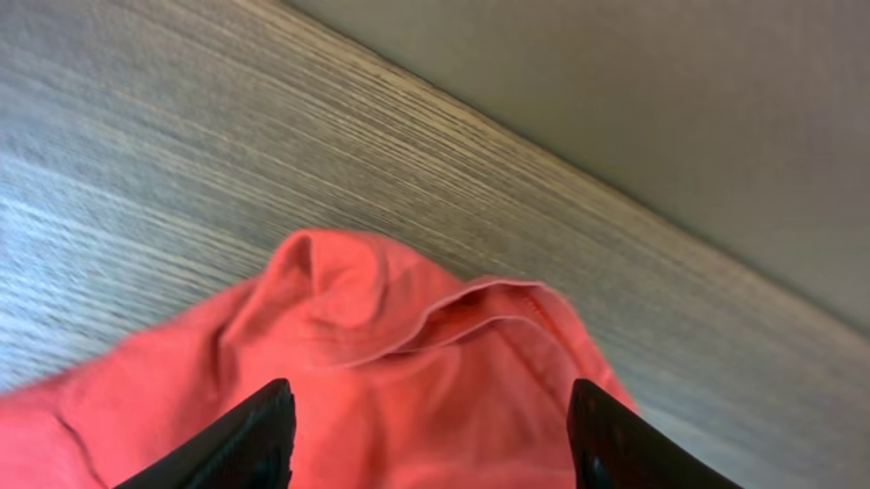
### How much space is there between your fingertips and the red cloth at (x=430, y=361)? Use millimetres.
72

